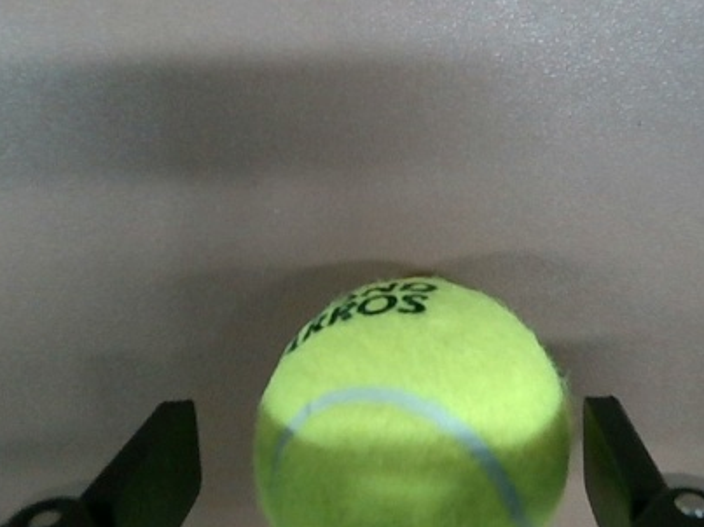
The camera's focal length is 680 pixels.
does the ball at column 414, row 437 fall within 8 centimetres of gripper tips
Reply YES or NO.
YES.

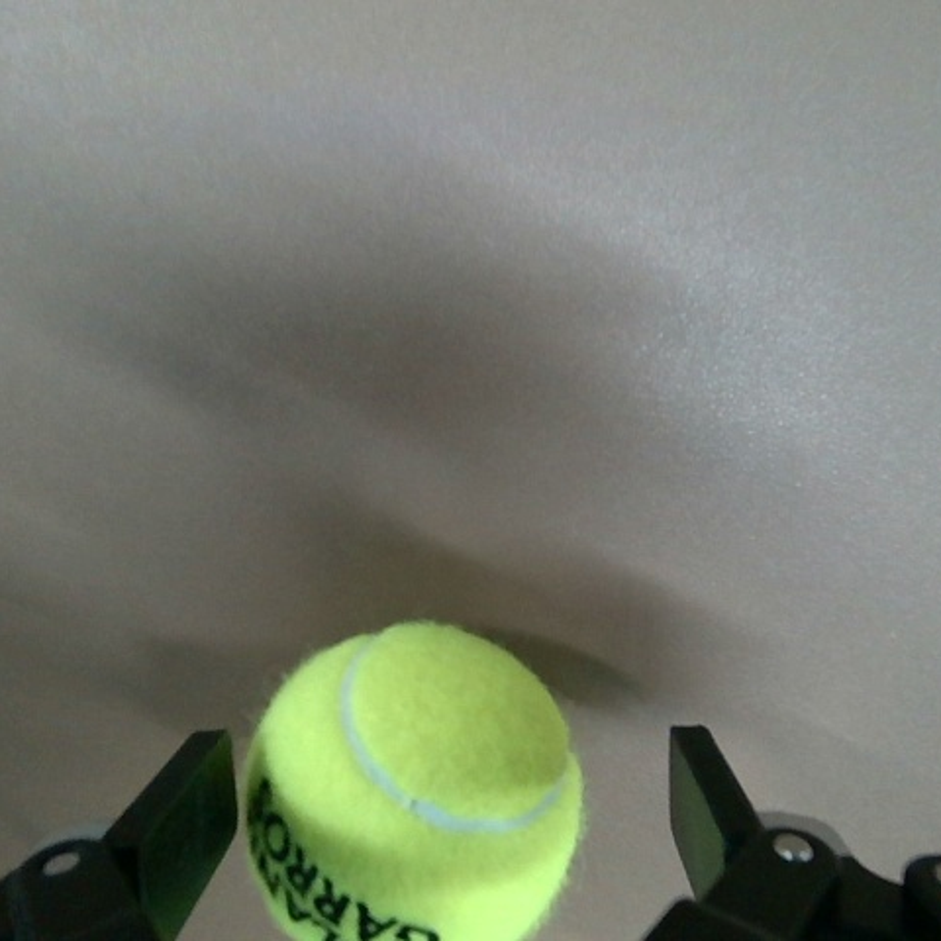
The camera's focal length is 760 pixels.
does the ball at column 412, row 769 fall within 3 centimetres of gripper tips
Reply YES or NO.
NO.

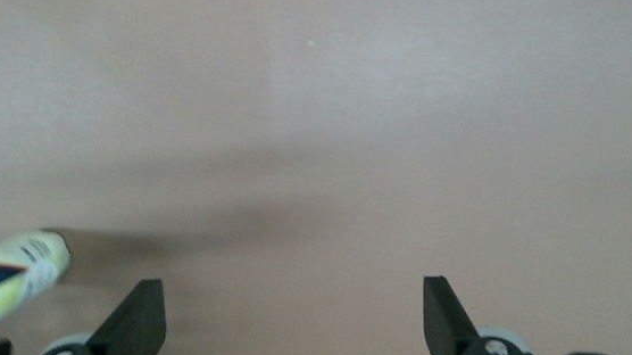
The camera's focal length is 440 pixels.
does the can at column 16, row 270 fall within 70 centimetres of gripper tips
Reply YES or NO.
YES.

